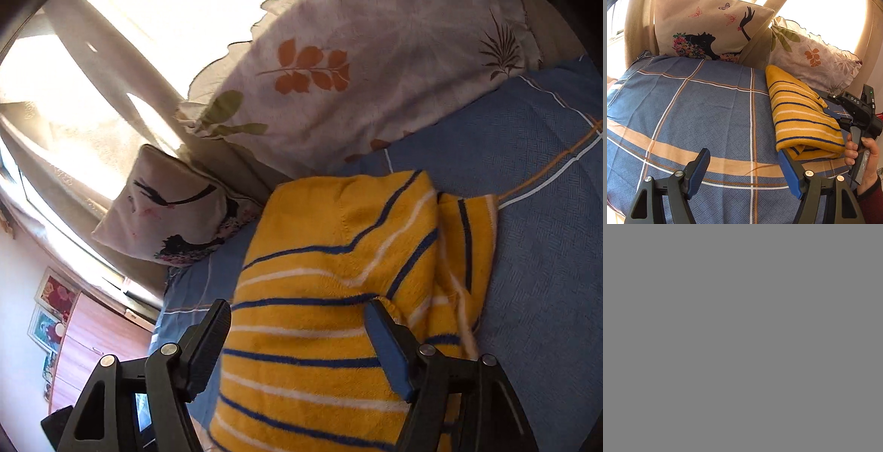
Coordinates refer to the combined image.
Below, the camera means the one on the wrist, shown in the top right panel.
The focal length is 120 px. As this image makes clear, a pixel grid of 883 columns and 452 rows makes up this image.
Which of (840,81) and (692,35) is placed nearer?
(692,35)

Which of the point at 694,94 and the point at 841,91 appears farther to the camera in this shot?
the point at 841,91

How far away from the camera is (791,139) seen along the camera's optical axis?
0.177 m

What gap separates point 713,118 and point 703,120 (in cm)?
2.1

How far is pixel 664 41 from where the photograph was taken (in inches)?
10.78

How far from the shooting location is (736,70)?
36.9cm

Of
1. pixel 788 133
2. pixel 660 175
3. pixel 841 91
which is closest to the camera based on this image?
pixel 660 175

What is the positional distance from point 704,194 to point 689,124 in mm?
128

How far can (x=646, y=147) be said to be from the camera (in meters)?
0.142

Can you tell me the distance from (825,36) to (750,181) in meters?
0.565

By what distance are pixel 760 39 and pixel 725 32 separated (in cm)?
16.3

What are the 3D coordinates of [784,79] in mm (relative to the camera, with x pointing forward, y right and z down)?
(294, 107, -89)

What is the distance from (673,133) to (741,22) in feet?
1.053

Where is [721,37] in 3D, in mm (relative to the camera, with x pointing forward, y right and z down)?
(293, -69, -227)

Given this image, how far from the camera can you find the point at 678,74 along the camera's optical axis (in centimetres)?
29.2

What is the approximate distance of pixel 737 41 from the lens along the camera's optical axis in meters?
0.316

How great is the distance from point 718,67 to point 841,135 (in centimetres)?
40.5

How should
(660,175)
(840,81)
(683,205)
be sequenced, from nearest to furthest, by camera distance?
(683,205) → (660,175) → (840,81)

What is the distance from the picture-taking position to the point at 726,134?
0.205m

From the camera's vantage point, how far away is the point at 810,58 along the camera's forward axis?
0.351m

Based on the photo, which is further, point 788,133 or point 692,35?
point 692,35

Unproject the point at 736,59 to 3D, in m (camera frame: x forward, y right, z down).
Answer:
(0.418, -0.034, -0.205)

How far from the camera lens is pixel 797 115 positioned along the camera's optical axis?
210 millimetres
